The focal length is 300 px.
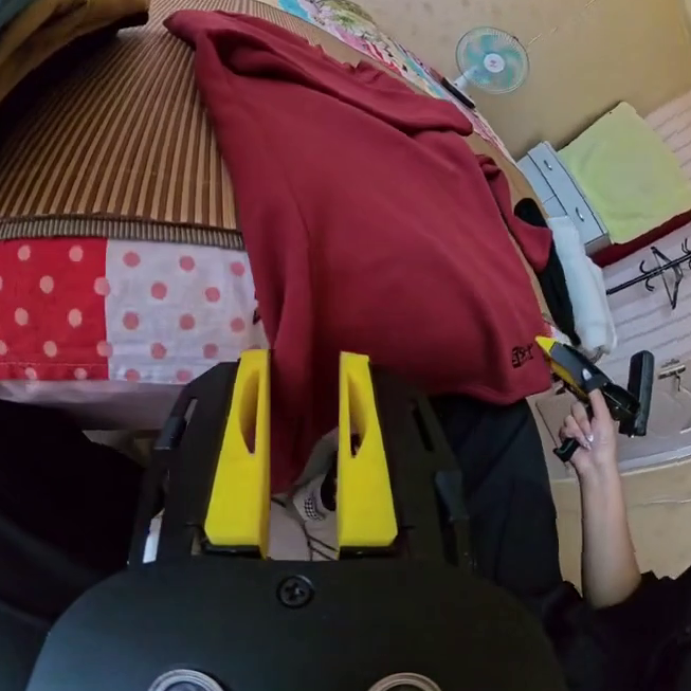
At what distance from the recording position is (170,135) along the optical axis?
161mm

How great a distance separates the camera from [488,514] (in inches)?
12.31

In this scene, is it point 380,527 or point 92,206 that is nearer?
point 380,527

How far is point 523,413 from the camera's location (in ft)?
1.380

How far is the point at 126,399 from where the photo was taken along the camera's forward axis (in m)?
0.149

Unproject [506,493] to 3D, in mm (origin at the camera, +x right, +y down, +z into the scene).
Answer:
(213, 186, 330)

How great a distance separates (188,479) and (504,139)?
101.91 inches

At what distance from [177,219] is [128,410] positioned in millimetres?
129

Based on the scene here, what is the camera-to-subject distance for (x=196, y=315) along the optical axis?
151 millimetres

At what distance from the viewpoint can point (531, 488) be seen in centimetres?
33.8

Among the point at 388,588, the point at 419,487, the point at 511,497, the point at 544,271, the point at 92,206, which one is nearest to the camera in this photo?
the point at 388,588

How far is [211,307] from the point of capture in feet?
0.510

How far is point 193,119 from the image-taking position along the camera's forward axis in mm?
178

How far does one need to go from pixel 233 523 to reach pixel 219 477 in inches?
0.53

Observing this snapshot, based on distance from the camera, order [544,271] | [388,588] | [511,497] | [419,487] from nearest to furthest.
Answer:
[388,588] < [419,487] < [511,497] < [544,271]

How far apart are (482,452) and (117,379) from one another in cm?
41.0

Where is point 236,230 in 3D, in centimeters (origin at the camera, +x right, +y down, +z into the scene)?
(-6.4, -7.0, 16.5)

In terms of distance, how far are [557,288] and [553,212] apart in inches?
72.08

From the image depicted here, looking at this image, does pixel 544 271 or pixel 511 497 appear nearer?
pixel 511 497

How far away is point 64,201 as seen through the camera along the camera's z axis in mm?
104

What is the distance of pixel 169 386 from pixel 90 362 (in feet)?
0.161

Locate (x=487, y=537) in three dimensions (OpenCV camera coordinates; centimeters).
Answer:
(17.4, 22.0, 29.0)

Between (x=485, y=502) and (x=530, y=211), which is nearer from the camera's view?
(x=485, y=502)
